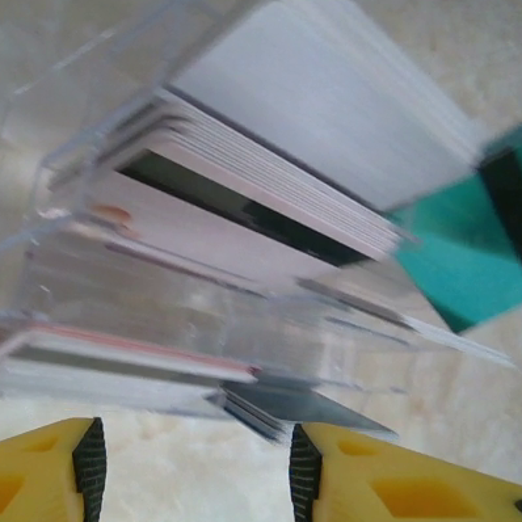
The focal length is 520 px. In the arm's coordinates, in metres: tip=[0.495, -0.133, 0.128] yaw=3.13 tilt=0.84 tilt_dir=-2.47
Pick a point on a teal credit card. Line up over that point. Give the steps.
Teal credit card: at (496, 245)
Going straight down, the gripper lands at: (21, 375)
Offset right in the image ≈ 0.139 m
Offset up in the image ≈ 0.042 m
Image right, in the arm's axes = (cos(yaw), sin(yaw)) = (cos(3.13), sin(3.13)) = (-1.000, 0.012)
Image up, in the arm's axes = (-sin(yaw), cos(yaw)) = (-0.012, -1.000)
Move = offset right · image right + offset up · image up = 0.139 · (-1.000, 0.012) + 0.042 · (-0.012, -1.000) = (-0.140, -0.040) m
New position = tip + move = (0.495, -0.133) + (-0.140, -0.040) = (0.355, -0.173) m
Length of the move = √((-0.140)² + (-0.040)²) = 0.146 m
Lined up before the move (within 0.02 m)? 0.146 ≥ 0.02, so no
